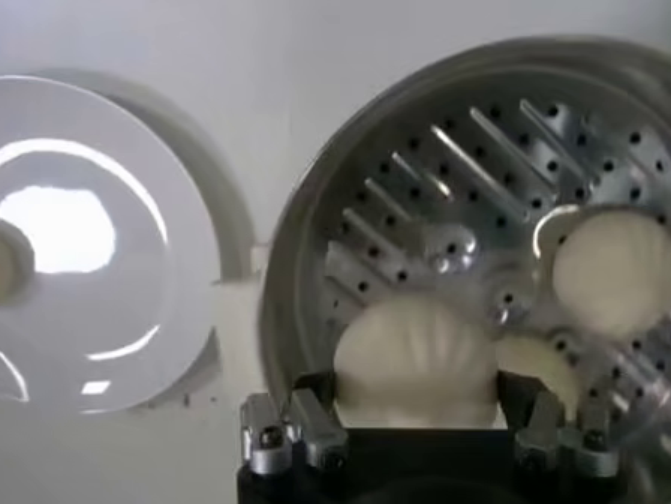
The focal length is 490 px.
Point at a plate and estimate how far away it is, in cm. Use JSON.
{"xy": [33, 158], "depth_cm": 44.4}
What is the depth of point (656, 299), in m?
0.28
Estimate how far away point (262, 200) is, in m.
0.45
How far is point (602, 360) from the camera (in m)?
0.34
